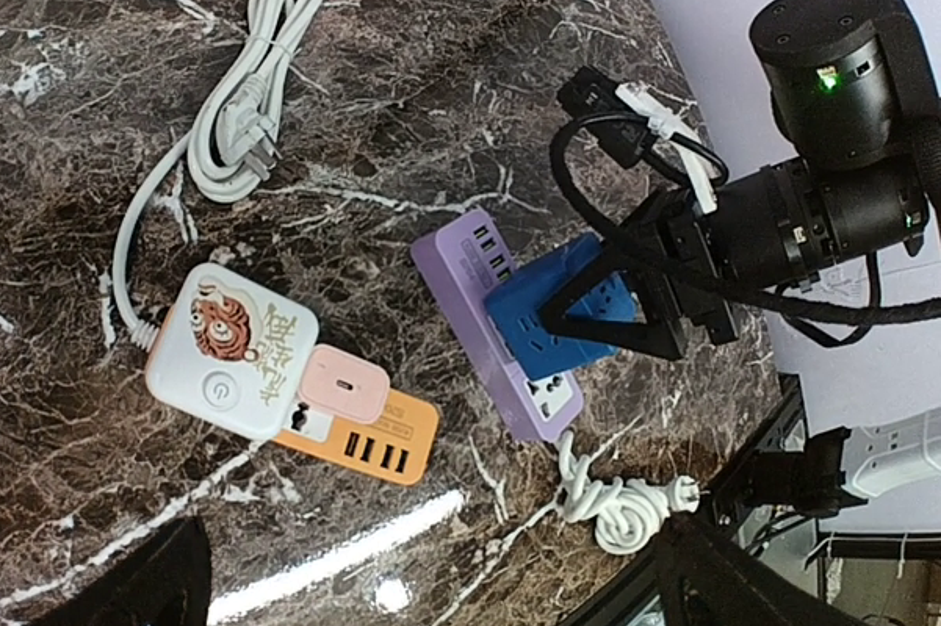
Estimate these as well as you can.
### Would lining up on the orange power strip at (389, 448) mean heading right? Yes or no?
No.

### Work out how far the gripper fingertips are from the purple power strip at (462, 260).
Estimated at 0.25 meters.

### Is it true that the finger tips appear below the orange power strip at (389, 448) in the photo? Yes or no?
Yes.

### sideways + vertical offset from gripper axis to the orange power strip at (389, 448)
It's 0.02 meters left and 0.11 meters down.

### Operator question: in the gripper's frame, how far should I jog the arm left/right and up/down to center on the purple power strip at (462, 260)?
It's 0.02 meters right and 0.04 meters down.

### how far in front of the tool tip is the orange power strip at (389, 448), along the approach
0.15 meters from the fingertips.

